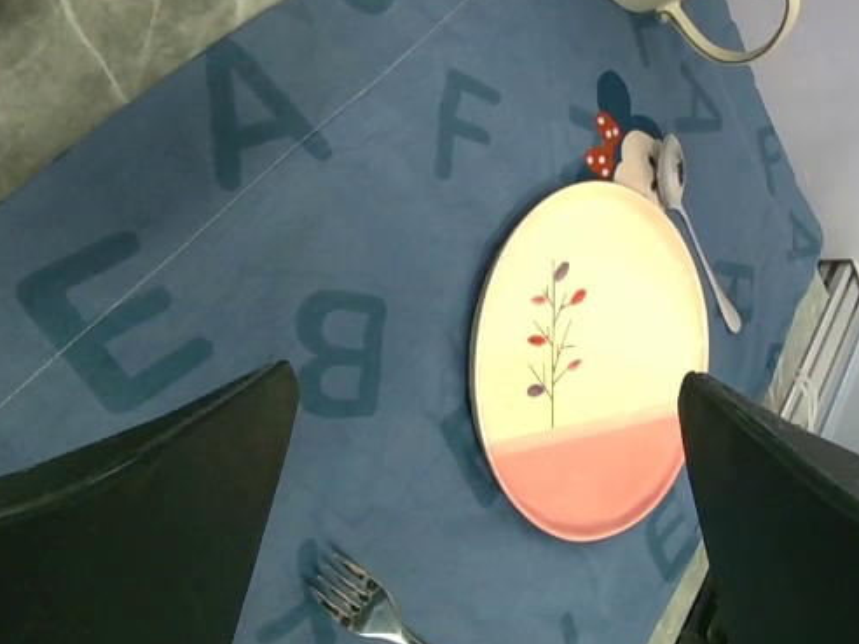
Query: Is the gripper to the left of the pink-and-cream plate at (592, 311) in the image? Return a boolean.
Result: true
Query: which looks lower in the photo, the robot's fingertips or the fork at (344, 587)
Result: In the photo, the fork at (344, 587) appears lower than the robot's fingertips.
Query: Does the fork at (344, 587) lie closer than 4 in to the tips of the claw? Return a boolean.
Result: false
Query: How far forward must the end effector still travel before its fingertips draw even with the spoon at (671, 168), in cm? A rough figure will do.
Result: 28 cm ahead.
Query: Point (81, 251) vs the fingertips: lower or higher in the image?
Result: In the image, point (81, 251) appears higher than the fingertips.
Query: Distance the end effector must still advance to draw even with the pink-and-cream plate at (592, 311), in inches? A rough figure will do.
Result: I'd say 7 in.
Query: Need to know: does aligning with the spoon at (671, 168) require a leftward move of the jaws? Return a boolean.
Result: false
